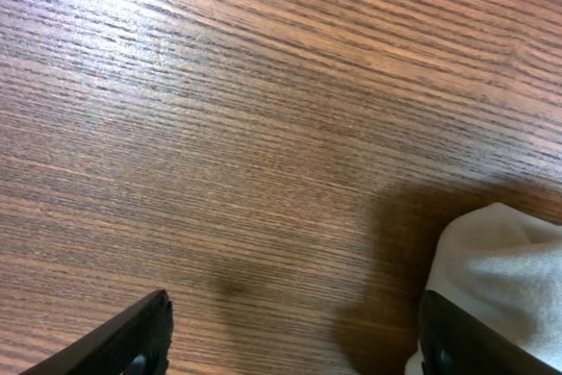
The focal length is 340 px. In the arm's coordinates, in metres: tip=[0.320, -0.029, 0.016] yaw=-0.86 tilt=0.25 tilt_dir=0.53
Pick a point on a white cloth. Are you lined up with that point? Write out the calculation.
White cloth: at (534, 274)
Where the gripper would land: (291, 264)
Offset right in the picture ≈ 0.074 m
Offset up in the picture ≈ 0.006 m (as if seen from straight overhead; perspective puts the point's pixel below the landing spot)
Picture right, in the arm's axes = (cos(yaw), sin(yaw)) = (cos(-0.86), sin(-0.86)) = (0.652, -0.758)
Picture up, in the arm's axes = (-sin(yaw), cos(yaw)) = (0.758, 0.652)
Move = offset right × picture right + offset up × picture up = 0.074 × (0.652, -0.758) + 0.006 × (0.758, 0.652) = (0.053, -0.052) m
Target = tip + move = (0.320, -0.029) + (0.053, -0.052) = (0.373, -0.081) m
Length of the move = √(0.053² + (-0.052)²) = 0.074 m
Lined up (within 0.02 m)? 0.074 ≥ 0.02, so no
